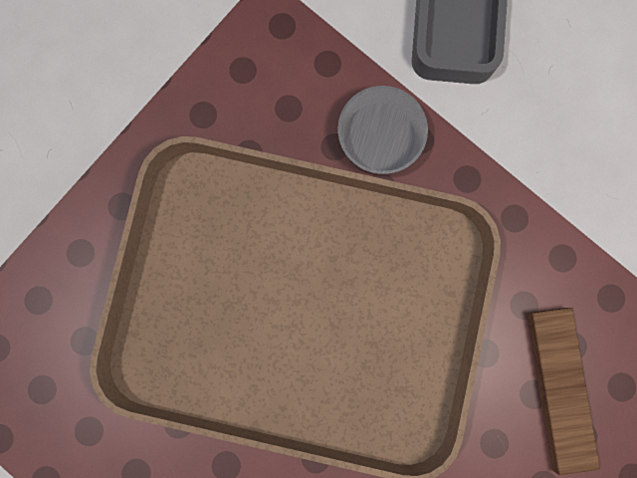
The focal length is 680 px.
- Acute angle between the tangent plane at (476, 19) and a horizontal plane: 0°
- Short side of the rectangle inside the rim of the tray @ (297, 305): 20.5 cm
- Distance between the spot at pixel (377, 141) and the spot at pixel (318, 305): 14.1 cm
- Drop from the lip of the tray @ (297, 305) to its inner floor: 3.5 cm
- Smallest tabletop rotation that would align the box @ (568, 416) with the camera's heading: 11°
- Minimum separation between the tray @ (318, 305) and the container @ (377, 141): 0.5 cm
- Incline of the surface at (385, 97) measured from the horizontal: 82°
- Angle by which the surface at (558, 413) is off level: 0°
